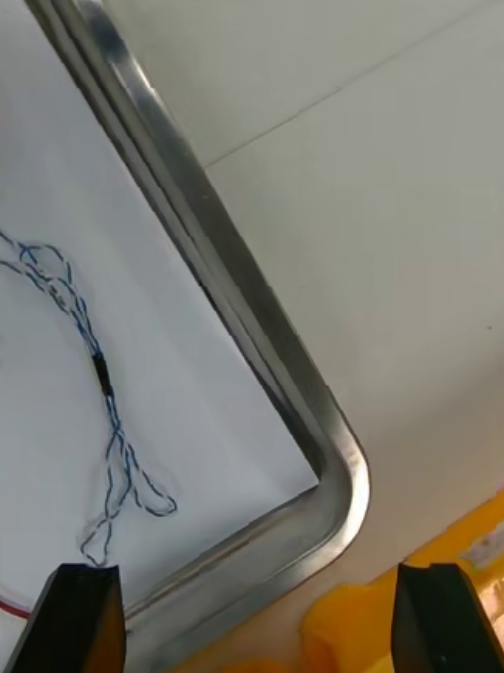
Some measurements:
The distance from the camera to pixel x=419, y=338 is thirty centimetres.
Pixel x=234, y=44 is at a depth of twenty-seven centimetres.
The depth of pixel x=221, y=423 is twenty-nine centimetres.
Along the camera's viewing axis, pixel x=373, y=421 is thirty centimetres out.
The z-distance from the camera to pixel x=209, y=423 is twenty-nine centimetres.
